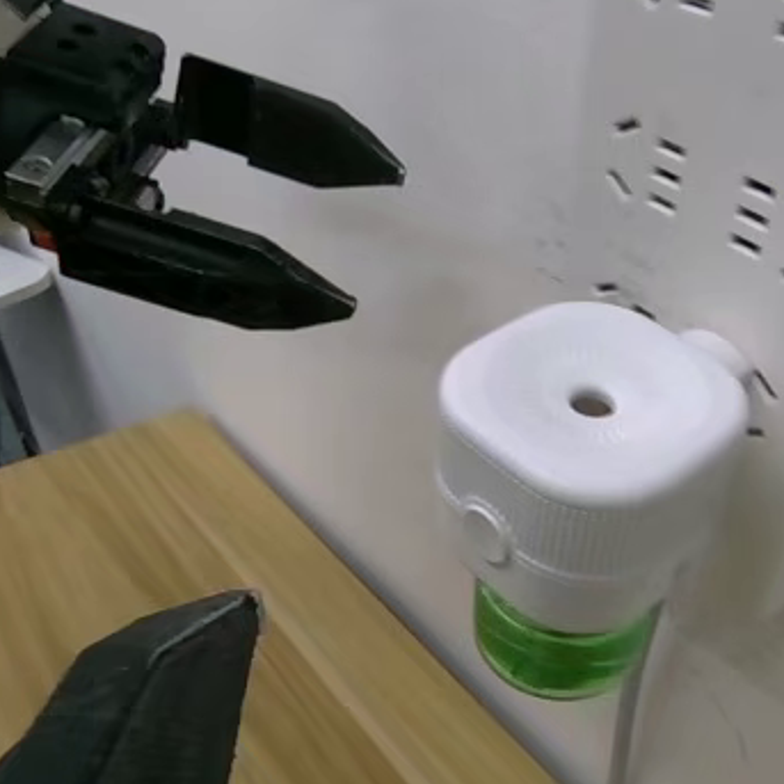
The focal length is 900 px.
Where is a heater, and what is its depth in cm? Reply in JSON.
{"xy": [588, 446], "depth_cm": 16.5}
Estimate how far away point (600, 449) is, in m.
0.16
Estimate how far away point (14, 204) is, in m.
0.23
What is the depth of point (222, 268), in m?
0.24
